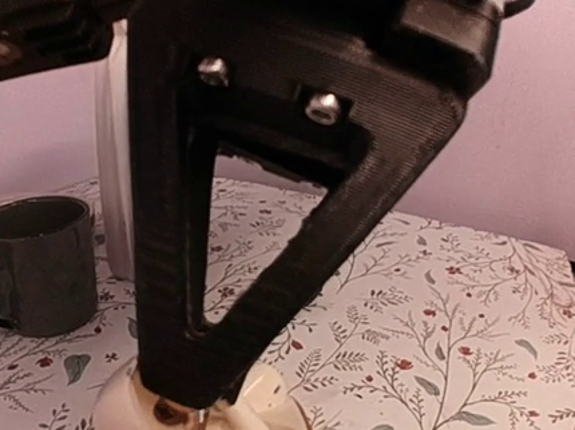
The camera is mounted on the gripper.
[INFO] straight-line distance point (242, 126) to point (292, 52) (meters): 0.021
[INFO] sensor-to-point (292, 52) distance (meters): 0.077
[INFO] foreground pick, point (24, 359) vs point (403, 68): point (403, 68)
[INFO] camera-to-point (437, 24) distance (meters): 0.066
